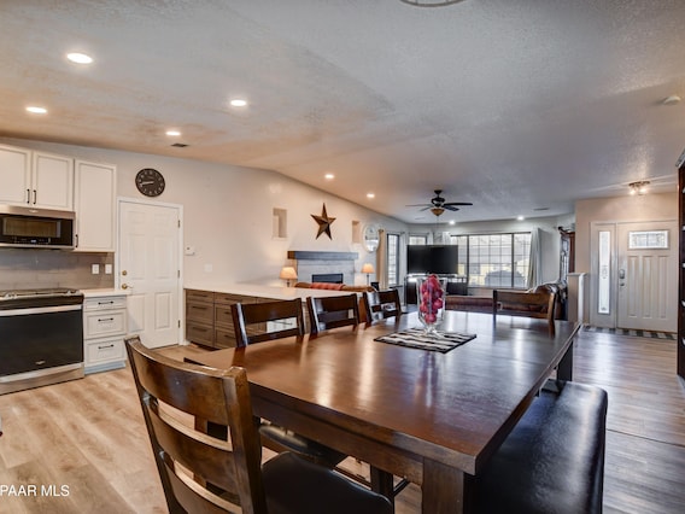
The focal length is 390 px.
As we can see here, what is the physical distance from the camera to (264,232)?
21.8 feet

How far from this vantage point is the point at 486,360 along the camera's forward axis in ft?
4.81

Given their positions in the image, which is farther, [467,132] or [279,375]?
[467,132]

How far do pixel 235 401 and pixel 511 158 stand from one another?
5.33 m

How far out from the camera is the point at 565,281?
294 inches

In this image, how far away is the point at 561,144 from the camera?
453 centimetres

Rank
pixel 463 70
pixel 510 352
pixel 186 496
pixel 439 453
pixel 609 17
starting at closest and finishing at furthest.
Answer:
pixel 439 453 < pixel 186 496 < pixel 510 352 < pixel 609 17 < pixel 463 70

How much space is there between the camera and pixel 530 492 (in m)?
1.11

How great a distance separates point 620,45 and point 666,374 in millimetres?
3556

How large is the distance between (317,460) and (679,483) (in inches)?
83.7

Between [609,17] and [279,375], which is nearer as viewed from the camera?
[279,375]

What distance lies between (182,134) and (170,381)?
13.4ft

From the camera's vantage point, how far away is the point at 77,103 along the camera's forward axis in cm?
325

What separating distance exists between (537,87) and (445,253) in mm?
7701

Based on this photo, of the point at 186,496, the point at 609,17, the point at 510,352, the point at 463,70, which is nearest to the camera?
the point at 186,496

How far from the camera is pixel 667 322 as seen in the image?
6.68 m

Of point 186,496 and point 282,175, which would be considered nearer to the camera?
point 186,496

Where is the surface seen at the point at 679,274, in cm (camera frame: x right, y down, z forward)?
(349, 18, 406)

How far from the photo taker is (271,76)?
2935 millimetres

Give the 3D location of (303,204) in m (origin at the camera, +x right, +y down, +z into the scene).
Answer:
(-0.76, -1.01, 7.41)

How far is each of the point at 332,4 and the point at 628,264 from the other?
24.3 feet

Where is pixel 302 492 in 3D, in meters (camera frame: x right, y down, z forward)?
(-0.12, 0.70, 1.15)

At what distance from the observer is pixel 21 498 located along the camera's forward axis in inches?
78.8
